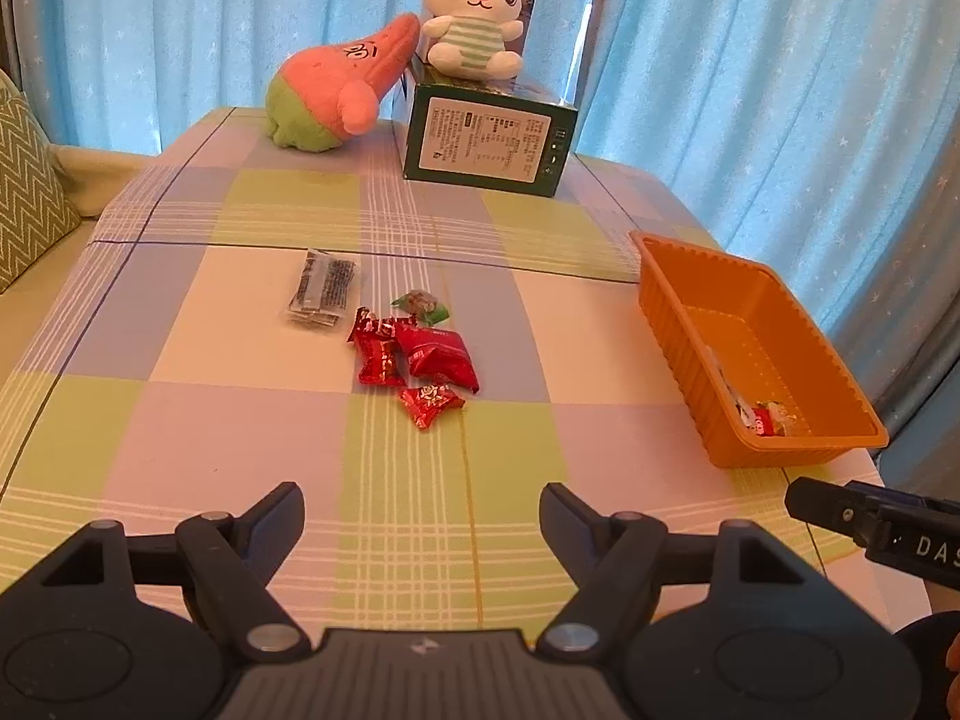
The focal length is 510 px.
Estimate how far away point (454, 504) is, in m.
0.30
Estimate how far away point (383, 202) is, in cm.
54.3
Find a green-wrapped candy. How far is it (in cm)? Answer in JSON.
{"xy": [420, 306], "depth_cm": 40.5}
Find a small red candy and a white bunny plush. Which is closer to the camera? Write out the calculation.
Small red candy: pixel (430, 406), depth ~ 33.6 cm
White bunny plush: pixel (471, 19), depth ~ 49.4 cm
Compare the depths: 33.6 < 49.4
Answer: small red candy
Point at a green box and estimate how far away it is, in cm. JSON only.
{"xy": [485, 138], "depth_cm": 57.0}
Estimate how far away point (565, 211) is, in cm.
61.2
